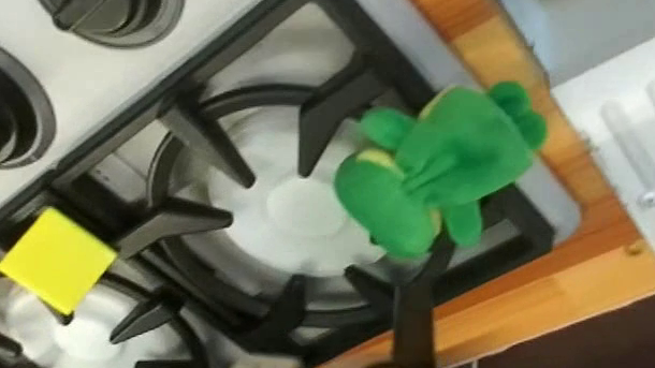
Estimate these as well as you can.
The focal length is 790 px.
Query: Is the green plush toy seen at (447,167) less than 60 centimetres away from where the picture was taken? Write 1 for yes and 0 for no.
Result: 1
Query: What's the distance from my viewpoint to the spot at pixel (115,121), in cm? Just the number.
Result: 29.3
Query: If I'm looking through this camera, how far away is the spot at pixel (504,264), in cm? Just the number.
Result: 29.6
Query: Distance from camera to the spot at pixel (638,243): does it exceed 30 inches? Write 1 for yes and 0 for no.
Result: 0
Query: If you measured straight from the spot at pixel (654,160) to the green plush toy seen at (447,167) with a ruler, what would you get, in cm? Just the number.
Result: 9.3
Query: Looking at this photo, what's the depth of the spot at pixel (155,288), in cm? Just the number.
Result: 33.7
